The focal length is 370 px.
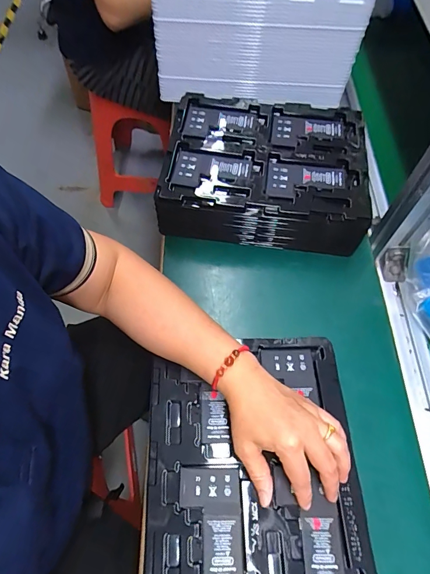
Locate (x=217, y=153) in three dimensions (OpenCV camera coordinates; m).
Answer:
(0.003, -0.186, 0.524)

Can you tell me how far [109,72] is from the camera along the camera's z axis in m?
1.037

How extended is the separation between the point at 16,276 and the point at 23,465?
14.3 centimetres

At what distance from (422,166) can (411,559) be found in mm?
407

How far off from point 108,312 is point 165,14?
1.530 feet

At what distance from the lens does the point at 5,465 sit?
9.81 inches

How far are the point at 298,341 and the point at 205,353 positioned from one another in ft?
0.429

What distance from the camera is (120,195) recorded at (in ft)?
4.583

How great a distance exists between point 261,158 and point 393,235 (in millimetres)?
204

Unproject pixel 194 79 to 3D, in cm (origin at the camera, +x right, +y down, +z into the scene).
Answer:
(-3.7, -35.9, 65.3)

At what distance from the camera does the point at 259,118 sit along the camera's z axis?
1.872 feet

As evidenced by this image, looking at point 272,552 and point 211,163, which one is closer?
point 272,552

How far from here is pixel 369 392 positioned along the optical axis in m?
0.453

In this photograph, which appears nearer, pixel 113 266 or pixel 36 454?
pixel 36 454

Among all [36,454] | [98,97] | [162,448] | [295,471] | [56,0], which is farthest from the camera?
[98,97]

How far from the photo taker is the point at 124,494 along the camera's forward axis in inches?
32.38

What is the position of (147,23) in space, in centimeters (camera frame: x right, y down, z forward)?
(-15.2, -58.4, 83.9)

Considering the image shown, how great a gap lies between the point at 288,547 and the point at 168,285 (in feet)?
0.974

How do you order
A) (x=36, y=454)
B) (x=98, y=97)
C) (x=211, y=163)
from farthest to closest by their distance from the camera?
(x=98, y=97), (x=211, y=163), (x=36, y=454)

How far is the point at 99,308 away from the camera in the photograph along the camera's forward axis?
0.435 meters

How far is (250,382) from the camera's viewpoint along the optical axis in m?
0.380

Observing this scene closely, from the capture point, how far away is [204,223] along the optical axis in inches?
19.98

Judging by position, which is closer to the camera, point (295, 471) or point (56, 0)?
point (295, 471)
